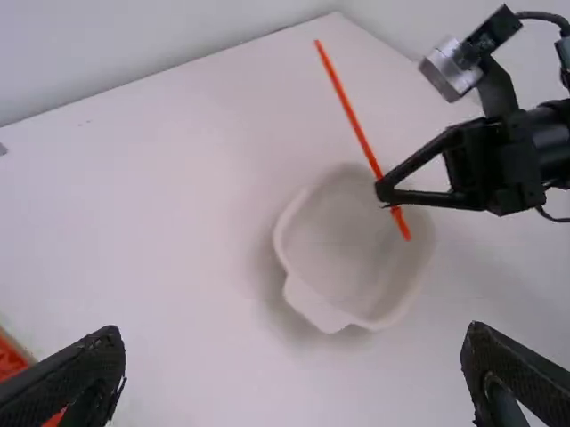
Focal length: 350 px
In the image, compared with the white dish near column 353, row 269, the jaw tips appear lower.
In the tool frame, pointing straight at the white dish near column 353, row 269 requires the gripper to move down.
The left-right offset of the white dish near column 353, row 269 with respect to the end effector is 6 centimeters to the right.
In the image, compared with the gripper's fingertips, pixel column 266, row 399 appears lower.
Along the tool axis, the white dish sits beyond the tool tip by 24 centimeters.
